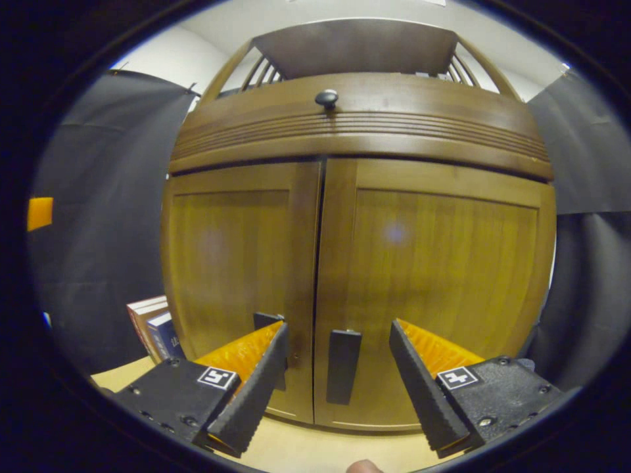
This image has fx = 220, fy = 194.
Q: Using depth, how far is point column 465, row 252 from point column 413, row 254, in millimetres? Just the number.
A: 62
Q: Is it more than 410 mm from the camera to point column 465, row 252?
A: no
Q: Depth check: which is nearer the camera, point column 429, row 213 or point column 206, row 364?
A: point column 206, row 364
